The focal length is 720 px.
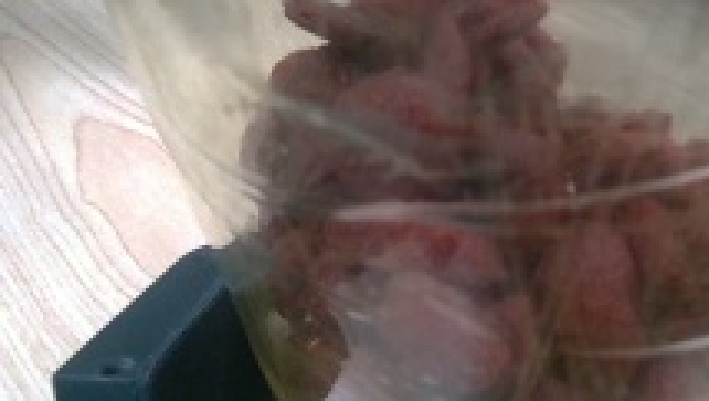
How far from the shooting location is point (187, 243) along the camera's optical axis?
0.610ft

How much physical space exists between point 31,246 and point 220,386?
0.420 feet

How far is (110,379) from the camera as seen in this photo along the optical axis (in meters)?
0.067

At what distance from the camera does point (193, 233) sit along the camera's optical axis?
18.8cm

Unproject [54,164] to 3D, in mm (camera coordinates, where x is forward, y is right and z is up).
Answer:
(216, -80, 10)

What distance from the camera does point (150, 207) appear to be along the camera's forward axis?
19.7 cm

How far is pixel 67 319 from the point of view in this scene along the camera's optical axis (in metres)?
0.173

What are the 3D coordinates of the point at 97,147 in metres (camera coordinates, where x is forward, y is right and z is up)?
(0.219, -0.070, 0.015)

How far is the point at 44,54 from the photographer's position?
260 mm

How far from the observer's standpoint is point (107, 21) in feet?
0.896

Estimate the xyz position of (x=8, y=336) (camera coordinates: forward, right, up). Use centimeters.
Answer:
(17.2, -7.4, -3.0)

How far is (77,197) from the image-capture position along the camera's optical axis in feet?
0.668

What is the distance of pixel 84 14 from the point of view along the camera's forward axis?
27.9 centimetres
